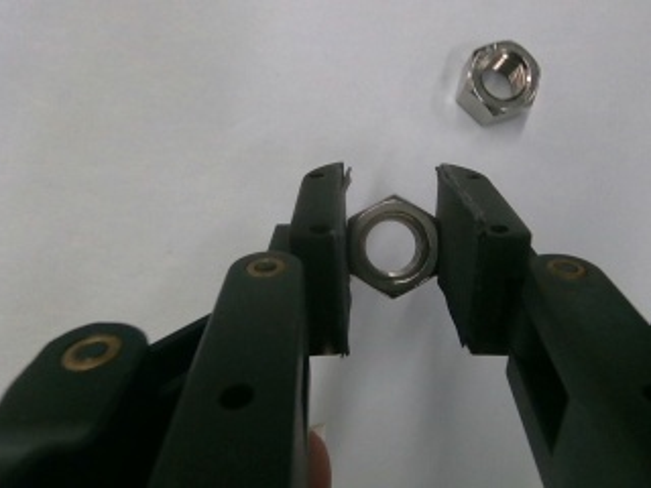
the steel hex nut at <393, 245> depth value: 129 millimetres
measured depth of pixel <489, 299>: 85 millimetres
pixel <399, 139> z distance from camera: 136 millimetres
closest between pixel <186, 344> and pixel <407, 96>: pixel <186, 344>
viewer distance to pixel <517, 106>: 124 millimetres
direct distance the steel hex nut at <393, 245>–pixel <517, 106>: 54 millimetres
